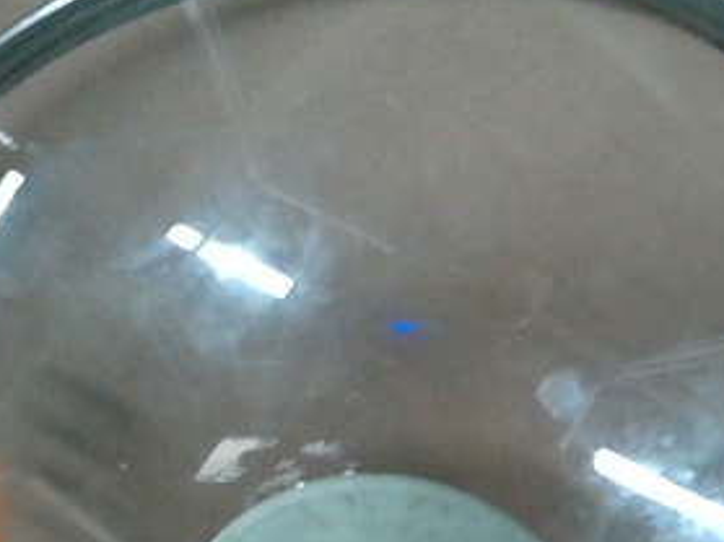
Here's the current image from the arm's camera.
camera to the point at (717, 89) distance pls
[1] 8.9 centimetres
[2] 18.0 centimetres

[2]

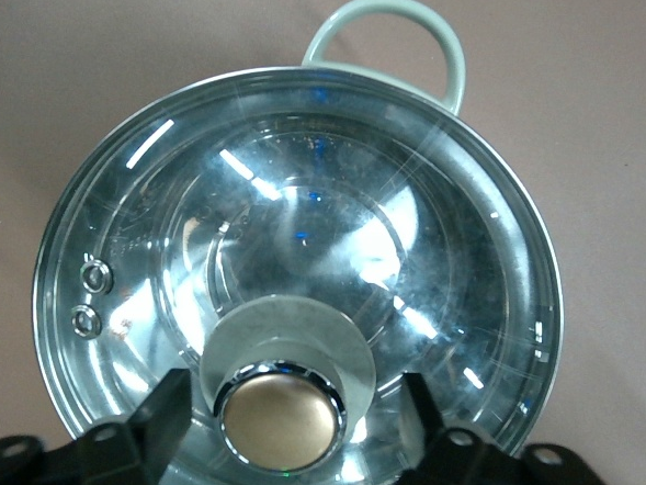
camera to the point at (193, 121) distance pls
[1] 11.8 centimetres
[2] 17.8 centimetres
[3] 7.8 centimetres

[2]

